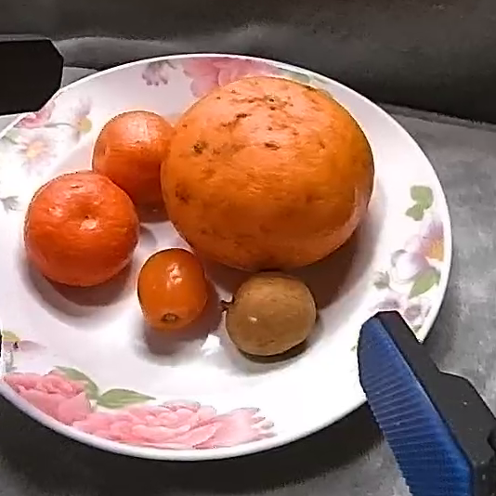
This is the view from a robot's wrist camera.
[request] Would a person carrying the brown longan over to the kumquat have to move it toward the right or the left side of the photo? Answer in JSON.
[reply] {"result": "left"}
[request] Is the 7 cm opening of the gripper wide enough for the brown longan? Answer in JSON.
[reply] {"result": true}
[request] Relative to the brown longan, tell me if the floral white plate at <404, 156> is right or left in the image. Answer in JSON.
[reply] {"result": "right"}
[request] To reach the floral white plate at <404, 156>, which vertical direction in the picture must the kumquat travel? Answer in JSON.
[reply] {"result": "up"}
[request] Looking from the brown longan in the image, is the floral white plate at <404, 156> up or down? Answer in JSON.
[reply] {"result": "up"}
